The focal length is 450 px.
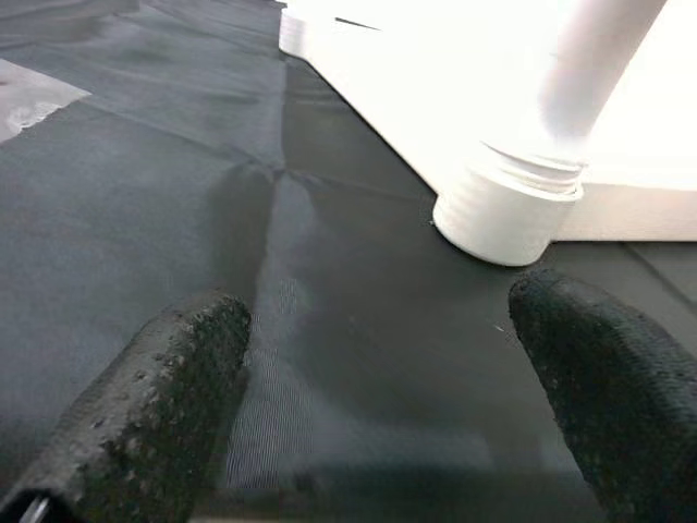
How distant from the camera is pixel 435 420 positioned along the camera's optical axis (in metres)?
0.128

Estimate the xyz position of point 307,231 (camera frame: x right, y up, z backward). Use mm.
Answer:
(-19, 12, -190)

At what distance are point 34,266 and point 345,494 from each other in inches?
4.43

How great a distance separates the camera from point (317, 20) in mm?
427

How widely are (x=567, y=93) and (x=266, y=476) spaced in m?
0.165

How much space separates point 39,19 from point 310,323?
333mm

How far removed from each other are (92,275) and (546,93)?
173 mm

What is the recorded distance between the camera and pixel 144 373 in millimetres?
63

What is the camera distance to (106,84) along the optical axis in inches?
9.91

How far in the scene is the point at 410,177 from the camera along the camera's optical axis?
0.878 ft

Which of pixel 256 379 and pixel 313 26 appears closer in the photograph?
pixel 256 379

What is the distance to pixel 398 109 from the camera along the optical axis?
0.272 meters

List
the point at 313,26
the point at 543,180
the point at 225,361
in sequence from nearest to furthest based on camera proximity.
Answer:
the point at 225,361, the point at 543,180, the point at 313,26

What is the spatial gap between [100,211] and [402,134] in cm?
18.0

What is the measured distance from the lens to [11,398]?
3.86 inches

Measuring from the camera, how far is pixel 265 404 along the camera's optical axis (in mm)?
116

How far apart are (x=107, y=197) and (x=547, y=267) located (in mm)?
183

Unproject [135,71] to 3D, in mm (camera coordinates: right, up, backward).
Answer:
(-140, 121, -281)

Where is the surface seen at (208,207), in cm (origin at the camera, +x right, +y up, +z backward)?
(-5.9, 2.1, -18.1)

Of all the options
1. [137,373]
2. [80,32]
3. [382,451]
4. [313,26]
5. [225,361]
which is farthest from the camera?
[313,26]

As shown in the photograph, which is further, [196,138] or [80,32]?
[80,32]

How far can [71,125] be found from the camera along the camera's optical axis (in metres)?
0.202

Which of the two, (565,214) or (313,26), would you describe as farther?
(313,26)
